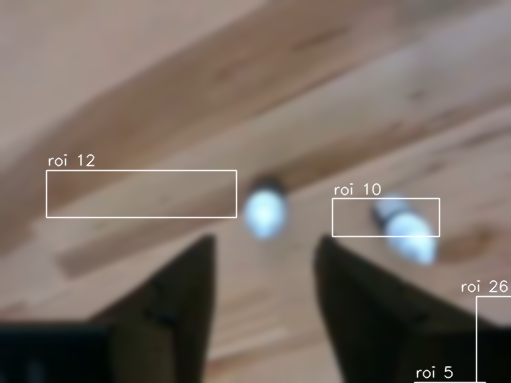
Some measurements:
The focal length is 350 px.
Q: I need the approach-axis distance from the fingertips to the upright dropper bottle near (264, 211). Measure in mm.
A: 42 mm ahead.
